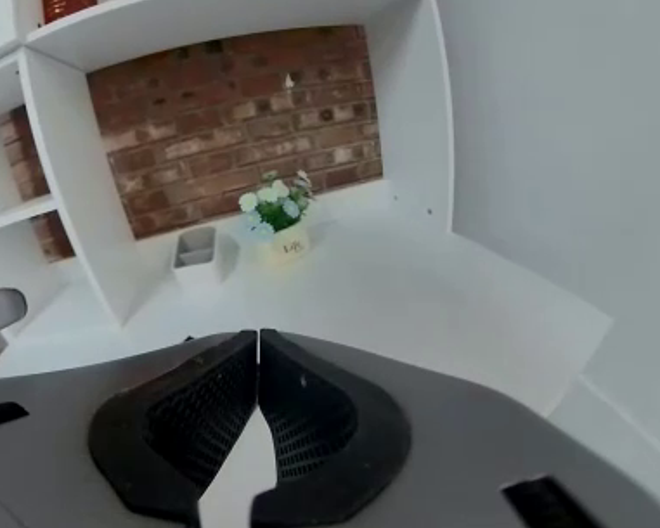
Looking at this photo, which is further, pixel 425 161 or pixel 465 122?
pixel 465 122

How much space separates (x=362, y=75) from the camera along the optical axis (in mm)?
625

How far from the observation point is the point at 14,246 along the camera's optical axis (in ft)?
1.03

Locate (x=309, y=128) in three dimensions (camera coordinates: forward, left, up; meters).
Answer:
(0.636, 0.042, 0.356)

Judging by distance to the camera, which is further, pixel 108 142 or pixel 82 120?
pixel 108 142

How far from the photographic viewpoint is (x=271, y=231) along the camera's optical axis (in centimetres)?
44.6

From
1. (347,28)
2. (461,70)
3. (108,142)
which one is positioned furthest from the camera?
(461,70)

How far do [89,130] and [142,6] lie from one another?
285 millimetres

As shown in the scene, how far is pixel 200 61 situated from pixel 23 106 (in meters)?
0.50

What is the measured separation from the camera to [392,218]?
663mm

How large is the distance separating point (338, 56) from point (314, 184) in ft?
1.20

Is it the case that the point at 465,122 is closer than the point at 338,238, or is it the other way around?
the point at 338,238

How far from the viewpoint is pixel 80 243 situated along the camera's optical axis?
28.4 cm

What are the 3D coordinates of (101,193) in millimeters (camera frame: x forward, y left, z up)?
(363, 435, 121)

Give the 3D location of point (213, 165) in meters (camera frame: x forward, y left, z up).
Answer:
(0.577, 0.287, 0.246)

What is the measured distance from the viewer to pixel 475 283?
0.44 meters

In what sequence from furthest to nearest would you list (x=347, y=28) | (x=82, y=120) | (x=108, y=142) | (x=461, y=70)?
(x=461, y=70) > (x=347, y=28) > (x=108, y=142) > (x=82, y=120)

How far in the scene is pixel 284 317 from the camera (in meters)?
0.41

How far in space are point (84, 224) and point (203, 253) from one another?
0.24 meters

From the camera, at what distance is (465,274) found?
46.3cm

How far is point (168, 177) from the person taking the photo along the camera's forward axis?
0.54m

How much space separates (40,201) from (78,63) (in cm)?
28.4

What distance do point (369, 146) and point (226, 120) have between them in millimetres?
421
